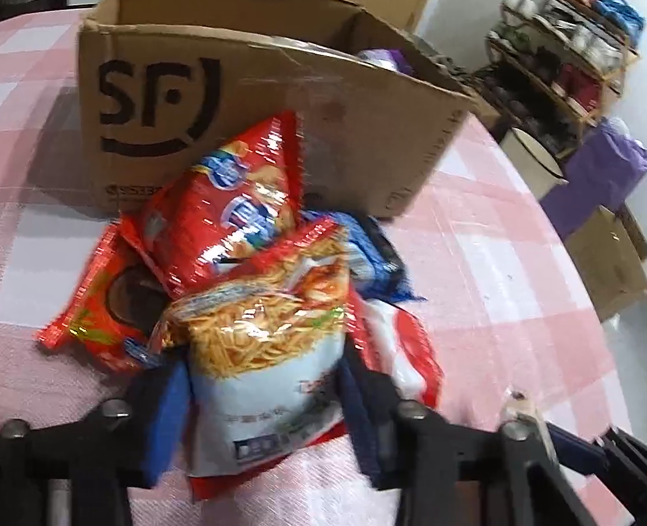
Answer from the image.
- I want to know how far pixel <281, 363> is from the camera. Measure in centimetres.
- Approx. 11.2 cm
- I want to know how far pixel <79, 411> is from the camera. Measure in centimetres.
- Approx. 13.3 cm
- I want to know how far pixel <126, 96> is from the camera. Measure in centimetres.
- Approx. 14.7 cm
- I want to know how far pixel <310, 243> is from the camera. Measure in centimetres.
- Approx. 14.6 cm
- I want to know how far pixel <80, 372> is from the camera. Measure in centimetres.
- Approx. 14.4 cm
